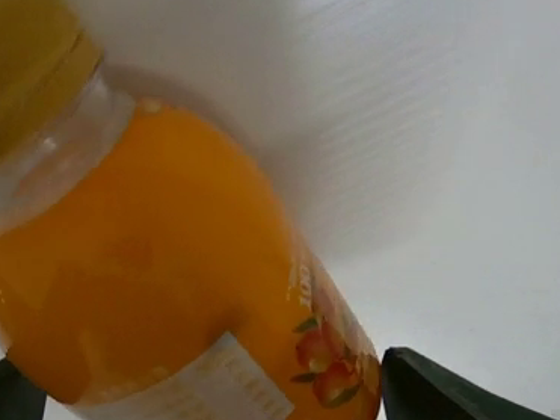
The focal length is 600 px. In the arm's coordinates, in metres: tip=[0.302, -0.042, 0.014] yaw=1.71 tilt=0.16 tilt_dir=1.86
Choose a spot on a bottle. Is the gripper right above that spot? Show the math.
Bottle: pixel (154, 290)
Where the gripper would land: (212, 358)
Error right in the image ~ -0.012 m
Error up in the image ~ 0.050 m
Image right, in the arm's axes = (cos(yaw), sin(yaw)) = (cos(1.71), sin(1.71)) = (-0.139, 0.990)
Image up, in the arm's axes = (-sin(yaw), cos(yaw)) = (-0.990, -0.139)
Move = error right * image right + error up * image up = -0.012 * (-0.139, 0.990) + 0.050 * (-0.990, -0.139) = (-0.048, -0.019) m
New position = tip + move = (0.302, -0.042) + (-0.048, -0.019) = (0.254, -0.061) m
Length of the move = sqrt((-0.048)**2 + (-0.019)**2) = 0.052 m
Lined up (within 0.02 m)? 0.052 >= 0.02, so no
